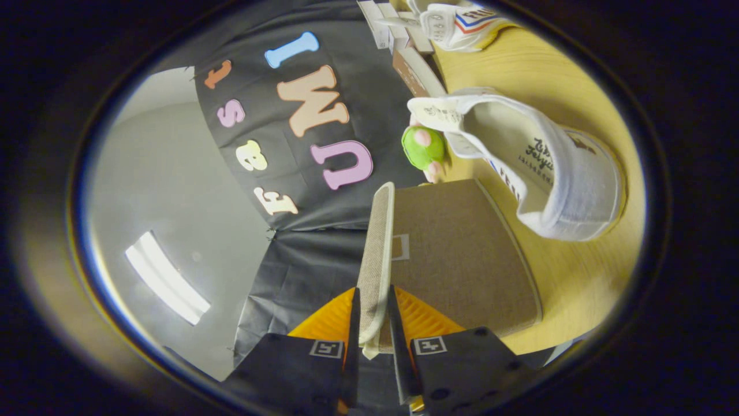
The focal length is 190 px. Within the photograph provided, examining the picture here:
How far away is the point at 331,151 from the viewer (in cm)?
93.6

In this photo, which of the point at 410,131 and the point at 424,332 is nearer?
the point at 424,332

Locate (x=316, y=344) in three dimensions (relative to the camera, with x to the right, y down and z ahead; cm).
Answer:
(-2.5, 6.4, 6.1)

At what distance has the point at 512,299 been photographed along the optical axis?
11.6 cm

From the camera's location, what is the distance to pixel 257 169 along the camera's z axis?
106.7 cm

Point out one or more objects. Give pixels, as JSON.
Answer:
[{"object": "table", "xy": [583, 277]}, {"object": "box lid", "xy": [376, 254]}]

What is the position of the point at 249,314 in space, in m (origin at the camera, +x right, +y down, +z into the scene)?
(-0.759, 0.686, 0.803)

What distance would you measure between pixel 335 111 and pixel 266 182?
75.3 cm

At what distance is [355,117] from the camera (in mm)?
780

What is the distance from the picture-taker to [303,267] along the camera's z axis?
1.095m

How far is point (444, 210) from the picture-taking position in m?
0.222

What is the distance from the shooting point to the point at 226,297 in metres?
1.028

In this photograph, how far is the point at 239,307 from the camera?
1.094m

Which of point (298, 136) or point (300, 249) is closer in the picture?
point (298, 136)

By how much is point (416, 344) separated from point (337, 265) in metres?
1.075

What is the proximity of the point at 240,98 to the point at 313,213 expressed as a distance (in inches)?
41.32

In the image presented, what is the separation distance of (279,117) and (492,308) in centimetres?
113.0
